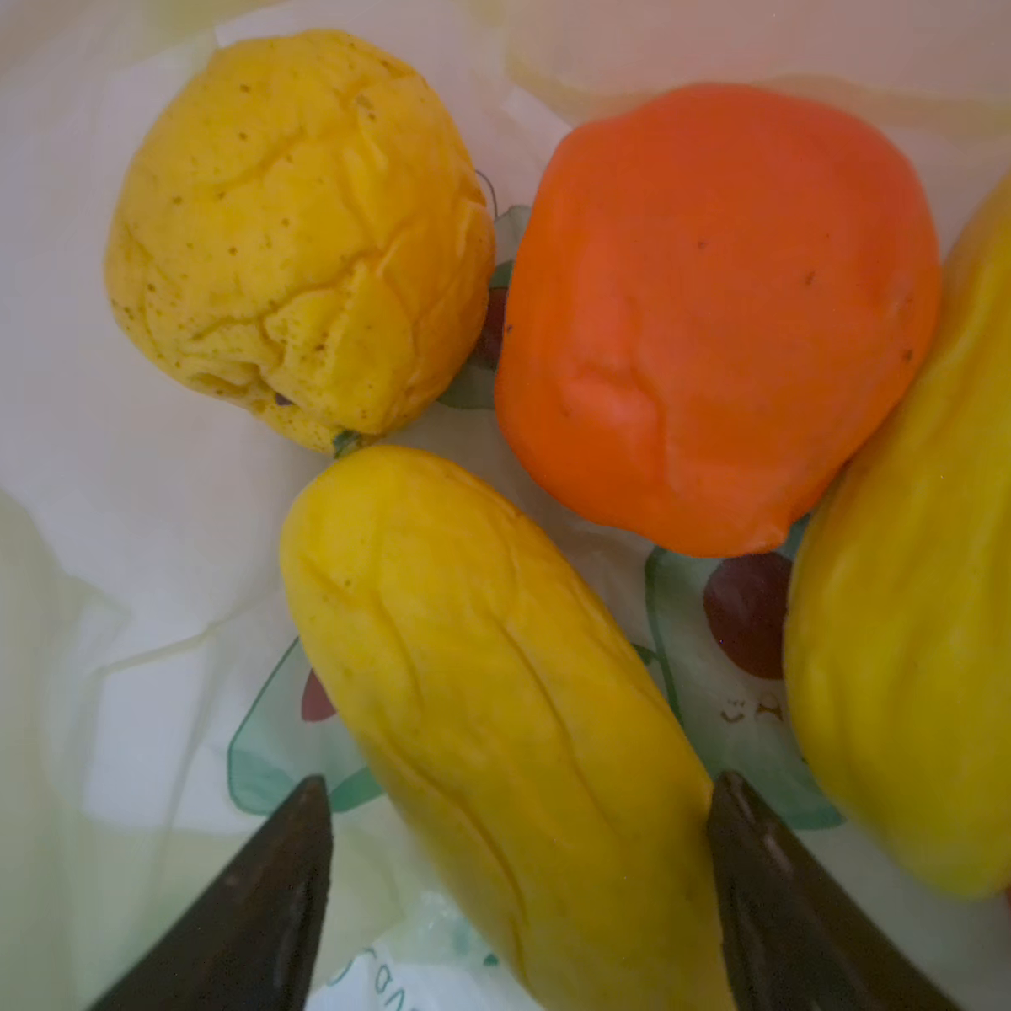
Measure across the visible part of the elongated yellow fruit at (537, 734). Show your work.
Real span ≈ 4.8 cm
Edge pixels: (402, 819), (644, 667)
Span in pixels = √((644 − 402)² + (819 − 667)²) = 286 px
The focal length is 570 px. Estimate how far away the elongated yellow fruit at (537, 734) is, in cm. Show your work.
Distance = focal length × real span / span in pixels = 570 × 4.8 / 286 = 9.6 cm
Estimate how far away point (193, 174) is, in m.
0.09
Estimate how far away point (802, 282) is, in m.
0.08
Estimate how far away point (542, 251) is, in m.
0.10
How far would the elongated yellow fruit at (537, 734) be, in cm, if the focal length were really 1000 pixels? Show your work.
Distance = focal length × real span / span in pixels = 1000 × 4.8 / 286 = 16.8 cm
